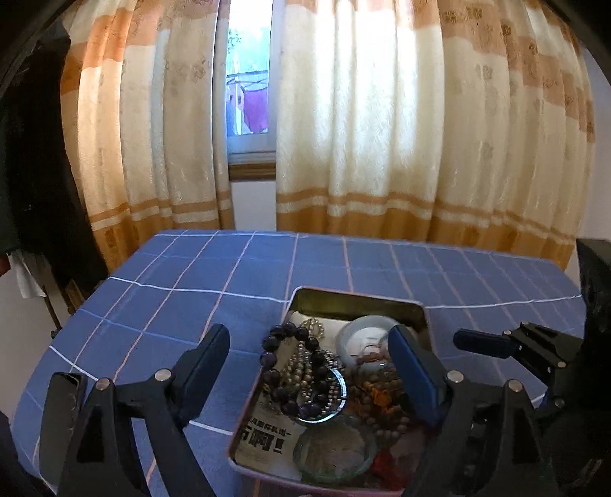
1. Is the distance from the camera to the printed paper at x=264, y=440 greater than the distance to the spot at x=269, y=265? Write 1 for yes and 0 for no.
0
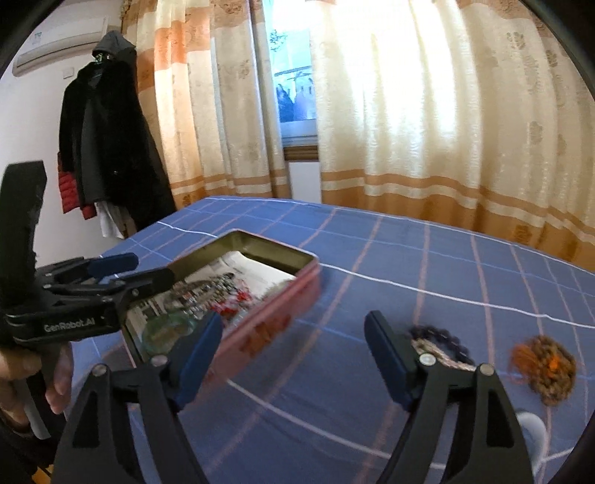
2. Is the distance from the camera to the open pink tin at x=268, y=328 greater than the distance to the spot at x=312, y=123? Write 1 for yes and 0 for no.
0
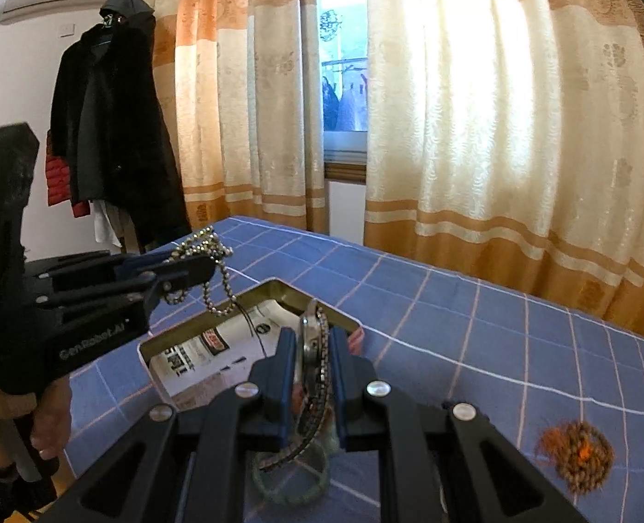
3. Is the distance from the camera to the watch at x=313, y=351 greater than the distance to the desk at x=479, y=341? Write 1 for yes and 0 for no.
0
